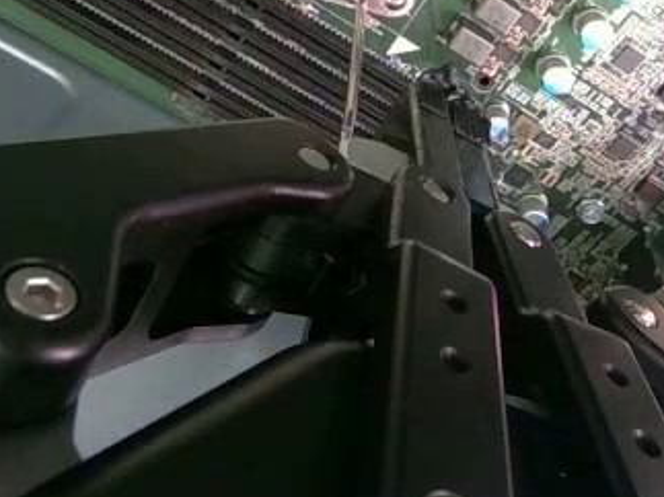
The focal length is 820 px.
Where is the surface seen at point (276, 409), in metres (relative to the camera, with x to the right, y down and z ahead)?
(-0.005, 0.015, 0.079)

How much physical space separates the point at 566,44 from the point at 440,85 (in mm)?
59

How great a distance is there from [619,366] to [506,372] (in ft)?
0.05

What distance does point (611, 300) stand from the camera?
118 millimetres

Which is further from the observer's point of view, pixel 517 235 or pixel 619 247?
pixel 619 247

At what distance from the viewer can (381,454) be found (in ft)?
0.23

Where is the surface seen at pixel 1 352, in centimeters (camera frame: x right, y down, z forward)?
(-2.7, 0.8, 6.7)

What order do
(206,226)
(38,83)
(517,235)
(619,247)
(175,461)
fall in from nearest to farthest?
1. (175,461)
2. (206,226)
3. (517,235)
4. (38,83)
5. (619,247)

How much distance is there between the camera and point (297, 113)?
221 mm

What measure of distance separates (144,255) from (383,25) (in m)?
0.13

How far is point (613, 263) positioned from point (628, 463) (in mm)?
172

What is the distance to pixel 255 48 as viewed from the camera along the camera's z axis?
20.9cm

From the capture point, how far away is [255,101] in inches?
8.66

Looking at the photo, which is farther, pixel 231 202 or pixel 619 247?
pixel 619 247

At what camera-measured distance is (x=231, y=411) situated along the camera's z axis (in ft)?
0.25

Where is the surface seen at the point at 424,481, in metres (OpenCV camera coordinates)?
(0.008, 0.019, 0.068)

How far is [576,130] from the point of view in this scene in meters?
0.22

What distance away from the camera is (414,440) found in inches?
2.82

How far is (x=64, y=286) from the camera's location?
0.244 ft

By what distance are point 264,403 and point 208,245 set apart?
3.4 cm

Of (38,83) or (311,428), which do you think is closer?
(311,428)

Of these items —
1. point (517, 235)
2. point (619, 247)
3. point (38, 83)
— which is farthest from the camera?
point (619, 247)
